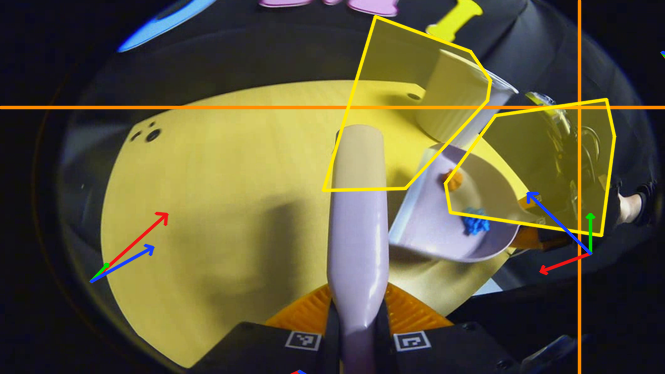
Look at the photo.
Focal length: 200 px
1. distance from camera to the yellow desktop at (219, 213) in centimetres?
28.1 cm.
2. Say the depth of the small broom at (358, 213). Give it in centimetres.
11.4 cm.
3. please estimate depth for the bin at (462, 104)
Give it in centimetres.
31.0 cm.
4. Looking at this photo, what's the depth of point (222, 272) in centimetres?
23.0 cm.
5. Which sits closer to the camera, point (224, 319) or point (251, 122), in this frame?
Point (224, 319).
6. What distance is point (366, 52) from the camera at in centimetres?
45.6 cm.
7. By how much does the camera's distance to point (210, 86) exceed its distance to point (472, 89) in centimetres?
12.1 cm.
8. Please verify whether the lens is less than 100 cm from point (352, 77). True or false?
True.
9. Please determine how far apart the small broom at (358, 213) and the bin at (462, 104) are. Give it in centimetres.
37.7 cm.
